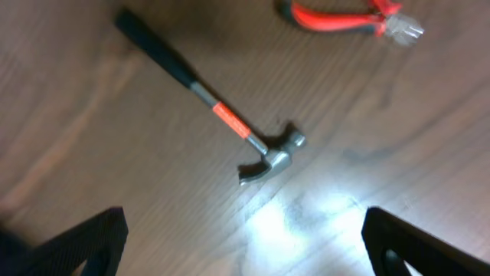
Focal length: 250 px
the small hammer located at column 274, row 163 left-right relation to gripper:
Right
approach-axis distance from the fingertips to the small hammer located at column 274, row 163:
11.9 cm
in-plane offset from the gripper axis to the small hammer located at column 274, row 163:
Right by 2.7 cm, down by 4.2 cm
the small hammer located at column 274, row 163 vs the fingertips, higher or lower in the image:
Higher
